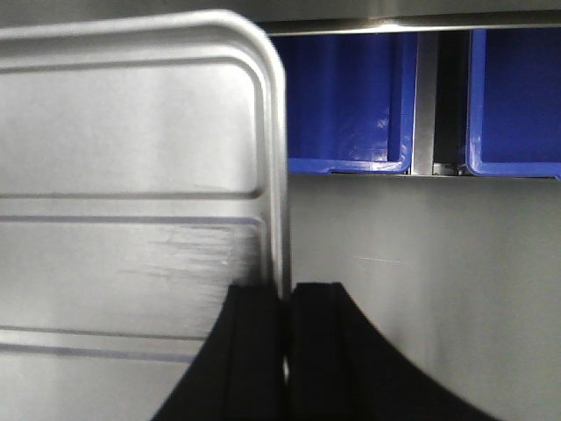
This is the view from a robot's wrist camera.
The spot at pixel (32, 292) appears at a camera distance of 4.5 inches.
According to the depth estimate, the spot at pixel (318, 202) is 35.1 inches from the camera.
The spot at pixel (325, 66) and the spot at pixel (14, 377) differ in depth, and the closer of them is the spot at pixel (14, 377).
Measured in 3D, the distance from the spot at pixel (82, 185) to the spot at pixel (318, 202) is 31.3 inches.
